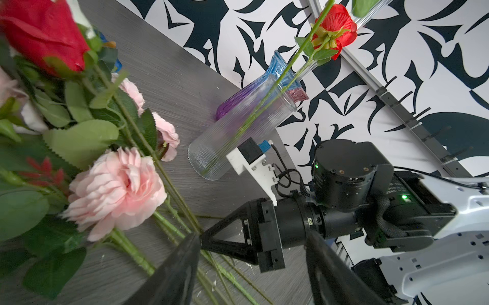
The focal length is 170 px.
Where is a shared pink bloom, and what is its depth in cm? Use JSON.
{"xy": [116, 190], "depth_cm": 12.6}
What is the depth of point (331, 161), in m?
0.169
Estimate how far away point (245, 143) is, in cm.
23.5
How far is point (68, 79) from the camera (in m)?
0.114
